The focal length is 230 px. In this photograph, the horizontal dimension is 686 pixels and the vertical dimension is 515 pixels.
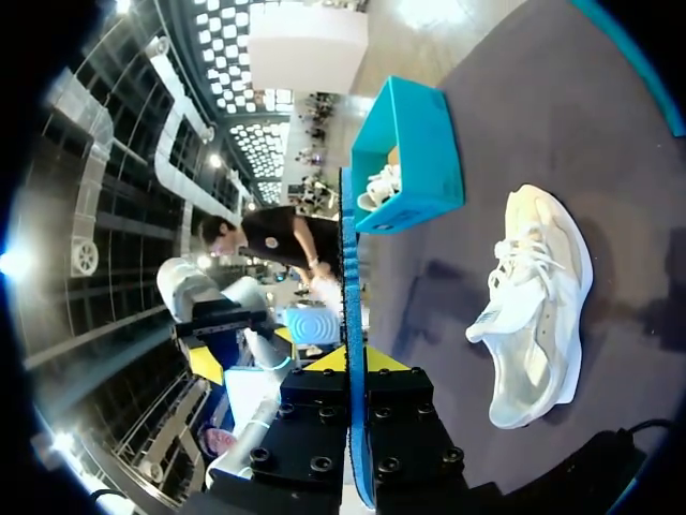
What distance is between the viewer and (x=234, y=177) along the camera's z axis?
6821mm

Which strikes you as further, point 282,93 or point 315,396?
point 282,93

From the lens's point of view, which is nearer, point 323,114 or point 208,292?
point 208,292

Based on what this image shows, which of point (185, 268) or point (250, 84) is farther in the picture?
point (250, 84)

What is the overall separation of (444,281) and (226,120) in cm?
851.7

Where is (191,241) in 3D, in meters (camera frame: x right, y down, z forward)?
(-5.081, -0.663, 5.500)

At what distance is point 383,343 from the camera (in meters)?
0.796

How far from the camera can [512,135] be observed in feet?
0.818

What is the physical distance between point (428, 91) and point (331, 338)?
11.002 ft

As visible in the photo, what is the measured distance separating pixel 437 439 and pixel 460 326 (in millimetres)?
393

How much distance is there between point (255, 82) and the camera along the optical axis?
391.5cm

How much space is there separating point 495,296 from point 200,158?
8.000m

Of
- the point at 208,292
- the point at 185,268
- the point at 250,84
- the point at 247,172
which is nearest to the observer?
the point at 208,292

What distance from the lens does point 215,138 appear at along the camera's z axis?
18.923ft

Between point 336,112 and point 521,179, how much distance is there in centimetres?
746.0

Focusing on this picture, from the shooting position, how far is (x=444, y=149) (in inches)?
14.92

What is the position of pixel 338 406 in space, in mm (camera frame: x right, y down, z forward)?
(-7, 53, 71)

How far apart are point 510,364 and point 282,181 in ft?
25.467

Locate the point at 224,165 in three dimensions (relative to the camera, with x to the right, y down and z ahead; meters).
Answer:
(-4.713, -3.457, 6.424)

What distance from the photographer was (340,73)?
401.7 cm

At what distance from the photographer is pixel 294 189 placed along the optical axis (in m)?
6.951

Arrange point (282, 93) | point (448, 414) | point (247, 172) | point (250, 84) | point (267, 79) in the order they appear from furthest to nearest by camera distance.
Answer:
1. point (247, 172)
2. point (282, 93)
3. point (250, 84)
4. point (267, 79)
5. point (448, 414)

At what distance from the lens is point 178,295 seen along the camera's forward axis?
0.258 meters
